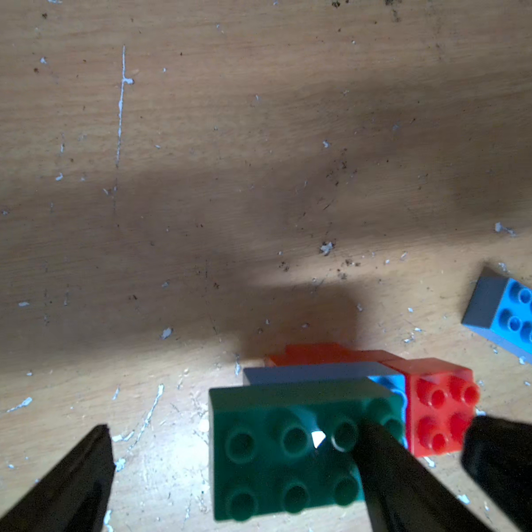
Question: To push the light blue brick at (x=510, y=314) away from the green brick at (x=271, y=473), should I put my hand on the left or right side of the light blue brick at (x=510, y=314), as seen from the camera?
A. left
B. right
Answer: A

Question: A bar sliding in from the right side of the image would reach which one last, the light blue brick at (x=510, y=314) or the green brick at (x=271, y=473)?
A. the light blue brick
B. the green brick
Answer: B

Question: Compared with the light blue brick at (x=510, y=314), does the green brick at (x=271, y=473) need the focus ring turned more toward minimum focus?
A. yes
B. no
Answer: A

